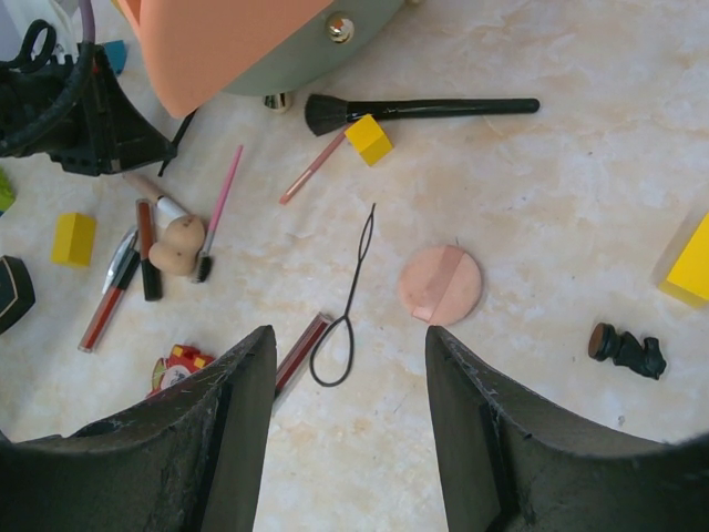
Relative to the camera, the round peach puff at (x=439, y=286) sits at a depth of 33.7 cm.
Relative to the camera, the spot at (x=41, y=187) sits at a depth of 54.2 cm.
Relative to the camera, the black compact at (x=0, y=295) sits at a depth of 49.1 cm.
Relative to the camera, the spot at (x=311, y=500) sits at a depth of 34.3 cm.
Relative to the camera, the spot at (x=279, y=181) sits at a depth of 42.5 cm.
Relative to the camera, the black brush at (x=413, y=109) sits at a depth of 38.3 cm.
